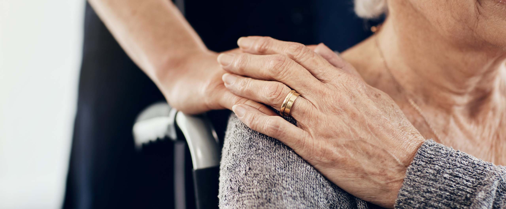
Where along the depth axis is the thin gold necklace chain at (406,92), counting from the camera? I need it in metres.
About 0.314 metres.
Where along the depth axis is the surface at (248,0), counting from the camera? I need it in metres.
About 0.379 metres.
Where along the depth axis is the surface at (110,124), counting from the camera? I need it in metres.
About 0.336 metres.
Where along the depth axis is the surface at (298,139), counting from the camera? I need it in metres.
About 0.208 metres.
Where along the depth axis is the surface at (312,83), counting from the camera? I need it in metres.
About 0.222 metres.
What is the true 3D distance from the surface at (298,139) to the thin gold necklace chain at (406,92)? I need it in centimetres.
approx 15.2 centimetres
